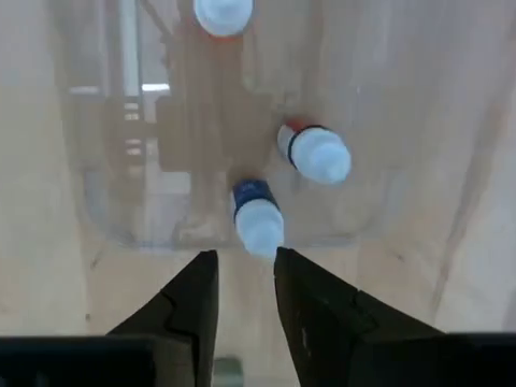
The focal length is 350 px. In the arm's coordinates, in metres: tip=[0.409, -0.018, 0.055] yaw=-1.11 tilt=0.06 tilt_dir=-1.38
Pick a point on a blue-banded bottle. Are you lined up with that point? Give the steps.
Blue-banded bottle: pixel (256, 216)
Where the gripper would land: (236, 232)
Gap right in the picture ≈ 0.007 m
Gap up in the picture ≈ 0.007 m
Picture right, in the arm's axes = (cos(yaw), sin(yaw)) = (cos(-1.11), sin(-1.11)) = (0.445, -0.896)
Picture up, in the arm's axes = (-sin(yaw), cos(yaw)) = (0.896, 0.445)
Move = gap right · picture right + gap up · picture up = 0.007 · (0.445, -0.896) + 0.007 · (0.896, 0.445) = (0.009, -0.003) m
Target = tip + move = (0.409, -0.018) + (0.009, -0.003) = (0.418, -0.021) m
Distance to move = √(0.009² + (-0.003)²) = 0.009 m
Lined up (within 0.02 m)? 0.009 < 0.02, so yes
